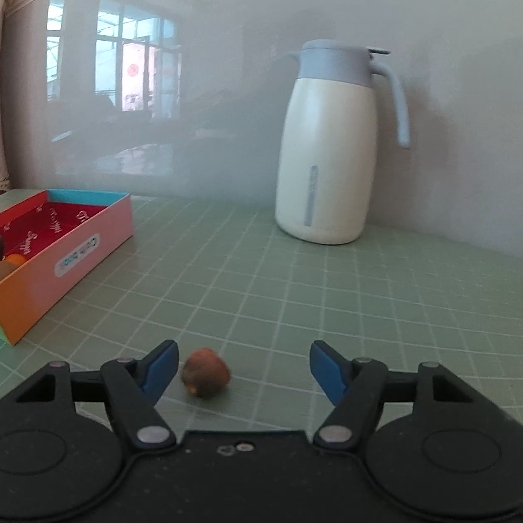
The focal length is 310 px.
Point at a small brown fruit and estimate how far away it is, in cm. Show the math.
Position in the image: (205, 375)
Edges: (191, 354), (217, 393)
Size in the image = sqrt((217 - 191)^2 + (393 - 354)^2) = 47 px
Real size ≈ 3.0 cm
Distance from the camera = focal length * real size / size in the image = 310 * 3.0 / 47 = 19.8 cm
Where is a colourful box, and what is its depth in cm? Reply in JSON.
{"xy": [83, 226], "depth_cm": 28.9}
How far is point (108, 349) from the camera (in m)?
0.23
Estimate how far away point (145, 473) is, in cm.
4.5
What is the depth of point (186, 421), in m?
0.18
